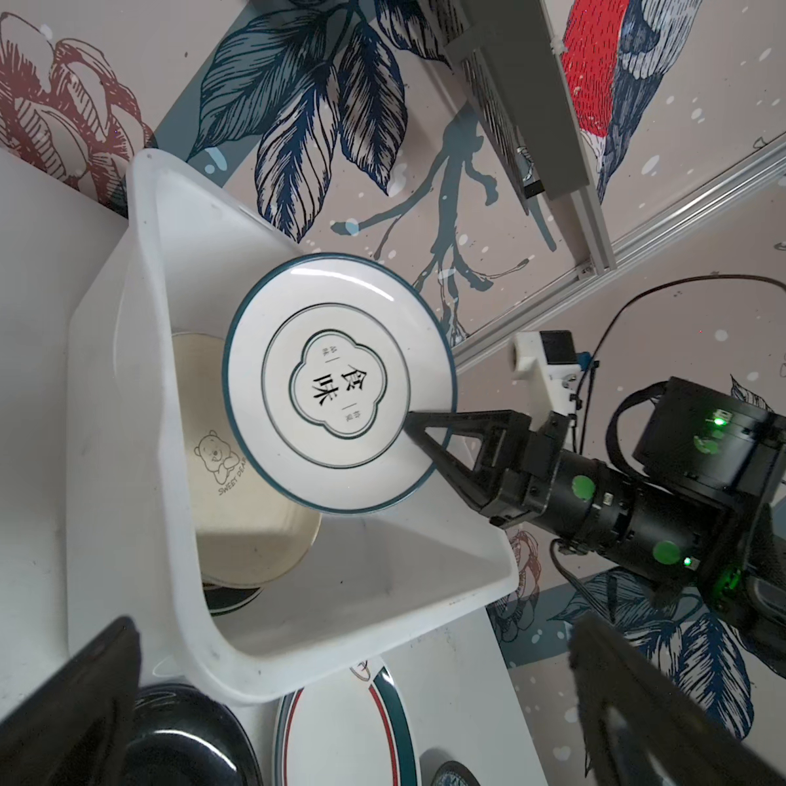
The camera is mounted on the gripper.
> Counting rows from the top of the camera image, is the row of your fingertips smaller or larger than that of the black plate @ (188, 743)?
Smaller.
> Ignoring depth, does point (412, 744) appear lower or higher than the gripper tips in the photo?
Lower.
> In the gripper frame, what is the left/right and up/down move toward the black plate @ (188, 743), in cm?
10.0 centimetres left; 21.9 centimetres down.
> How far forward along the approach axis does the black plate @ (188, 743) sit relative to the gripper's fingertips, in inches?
Roughly 3.5 inches.
